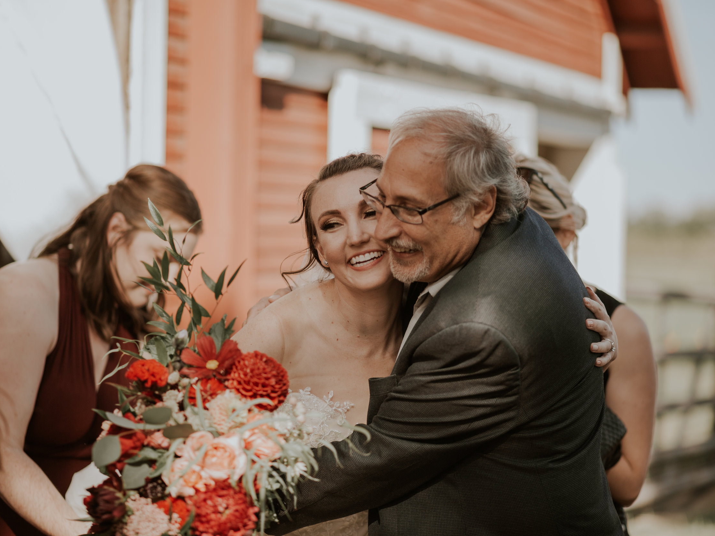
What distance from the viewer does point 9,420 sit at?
2165 millimetres

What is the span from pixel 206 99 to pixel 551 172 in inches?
109

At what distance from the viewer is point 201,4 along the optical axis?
4352 millimetres

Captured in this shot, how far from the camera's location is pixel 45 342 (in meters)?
2.35

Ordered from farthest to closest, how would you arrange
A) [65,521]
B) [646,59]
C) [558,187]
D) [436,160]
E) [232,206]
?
[646,59], [232,206], [558,187], [65,521], [436,160]

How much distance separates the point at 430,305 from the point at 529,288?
1.01ft

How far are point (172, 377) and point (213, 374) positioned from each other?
0.10 metres

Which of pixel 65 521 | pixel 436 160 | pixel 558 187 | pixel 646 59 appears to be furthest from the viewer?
pixel 646 59

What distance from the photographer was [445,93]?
22.4 feet

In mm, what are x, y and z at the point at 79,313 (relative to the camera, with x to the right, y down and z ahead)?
(-1197, 196, 2570)

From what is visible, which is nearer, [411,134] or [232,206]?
[411,134]

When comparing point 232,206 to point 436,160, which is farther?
point 232,206

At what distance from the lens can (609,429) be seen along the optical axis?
2247mm

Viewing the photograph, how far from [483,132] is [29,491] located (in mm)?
1991

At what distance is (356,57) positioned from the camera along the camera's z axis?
577 cm

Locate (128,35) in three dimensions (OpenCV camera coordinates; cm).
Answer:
(-151, -153, 394)

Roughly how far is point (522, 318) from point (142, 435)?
40.7 inches

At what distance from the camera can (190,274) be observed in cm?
418

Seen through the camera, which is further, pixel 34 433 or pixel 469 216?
pixel 34 433

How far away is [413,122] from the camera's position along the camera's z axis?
1780 millimetres

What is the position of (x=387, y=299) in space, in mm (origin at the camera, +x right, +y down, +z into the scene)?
(110, 116, 2233)

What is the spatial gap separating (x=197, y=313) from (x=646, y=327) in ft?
5.46

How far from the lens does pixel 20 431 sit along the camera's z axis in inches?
87.0
